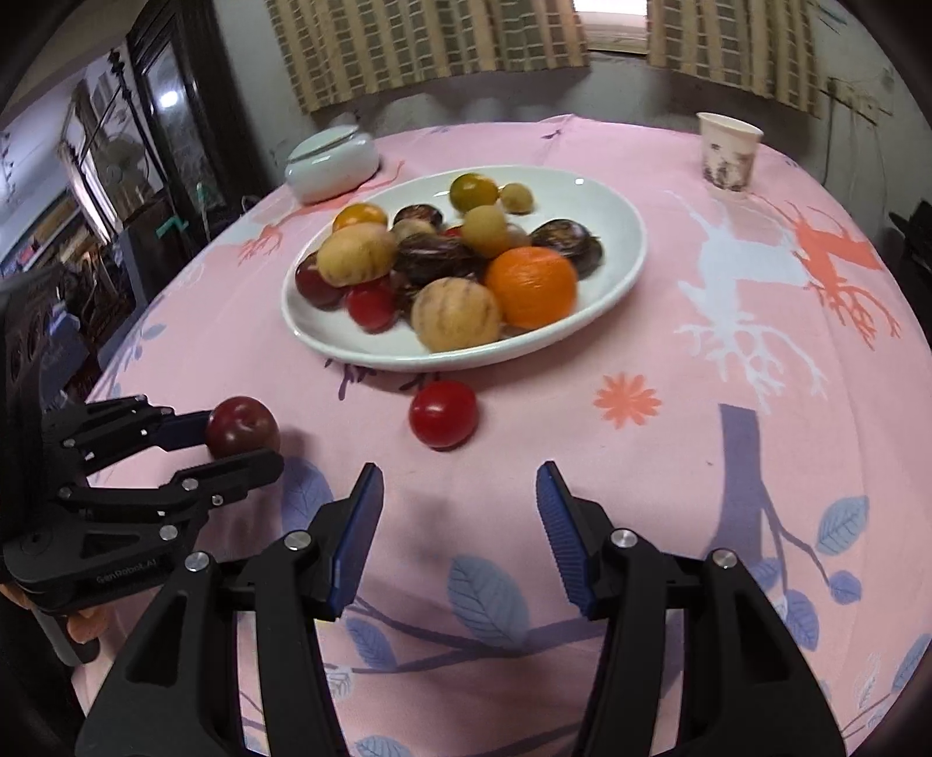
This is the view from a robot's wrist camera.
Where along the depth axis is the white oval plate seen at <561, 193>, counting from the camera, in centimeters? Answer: 26.6 centimeters
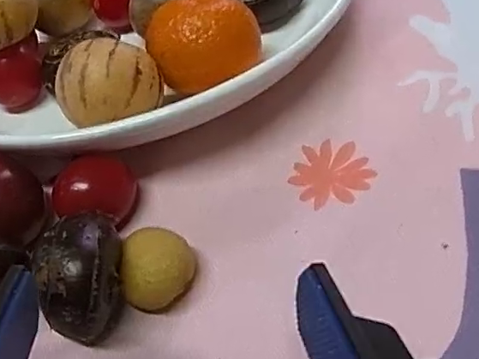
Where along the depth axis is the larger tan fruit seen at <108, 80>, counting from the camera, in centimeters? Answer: 18.4 centimeters
